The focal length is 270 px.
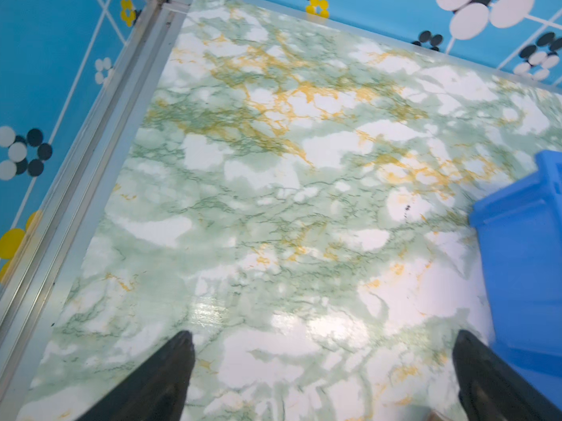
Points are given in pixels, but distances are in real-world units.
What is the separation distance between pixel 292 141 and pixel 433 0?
0.304m

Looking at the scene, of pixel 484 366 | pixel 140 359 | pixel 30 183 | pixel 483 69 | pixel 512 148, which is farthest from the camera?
pixel 483 69

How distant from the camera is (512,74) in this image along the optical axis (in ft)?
1.272

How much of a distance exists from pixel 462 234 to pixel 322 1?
1.245 ft

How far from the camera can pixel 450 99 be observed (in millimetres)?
360

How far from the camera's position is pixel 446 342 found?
26.8cm

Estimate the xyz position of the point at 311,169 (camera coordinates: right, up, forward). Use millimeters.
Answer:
(39, 47, 312)

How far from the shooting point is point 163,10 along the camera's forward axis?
14.96 inches

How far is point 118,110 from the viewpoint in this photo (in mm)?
348

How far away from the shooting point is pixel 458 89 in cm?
36.8

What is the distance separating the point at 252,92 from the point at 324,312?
256mm

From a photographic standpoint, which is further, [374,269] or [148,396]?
[374,269]

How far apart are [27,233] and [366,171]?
0.365 m

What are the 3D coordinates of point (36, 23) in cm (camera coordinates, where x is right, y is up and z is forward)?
(-22.6, 16.5, 27.7)

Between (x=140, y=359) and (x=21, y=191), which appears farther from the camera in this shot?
(x=21, y=191)

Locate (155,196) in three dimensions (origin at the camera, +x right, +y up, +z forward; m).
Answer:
(-0.125, 0.015, 0.292)

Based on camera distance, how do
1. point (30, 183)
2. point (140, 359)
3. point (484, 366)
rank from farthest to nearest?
point (30, 183)
point (140, 359)
point (484, 366)

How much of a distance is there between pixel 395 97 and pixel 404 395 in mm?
337

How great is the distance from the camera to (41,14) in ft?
0.915

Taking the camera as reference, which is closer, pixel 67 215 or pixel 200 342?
pixel 200 342

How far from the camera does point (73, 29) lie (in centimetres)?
31.4

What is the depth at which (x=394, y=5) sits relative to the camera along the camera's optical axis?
1.213 feet

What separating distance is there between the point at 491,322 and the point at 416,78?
1.056 feet
